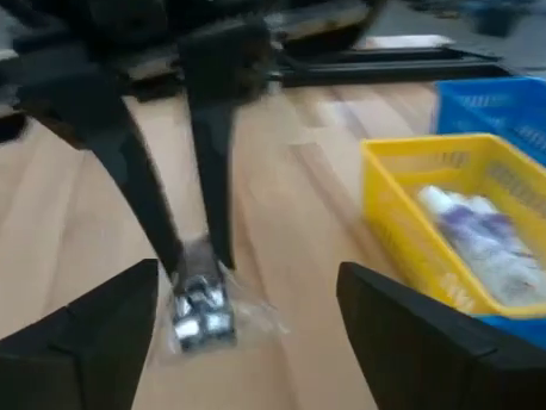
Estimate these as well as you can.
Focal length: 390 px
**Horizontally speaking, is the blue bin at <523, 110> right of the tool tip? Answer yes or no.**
yes

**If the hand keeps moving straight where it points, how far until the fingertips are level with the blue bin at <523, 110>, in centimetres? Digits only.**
29.9

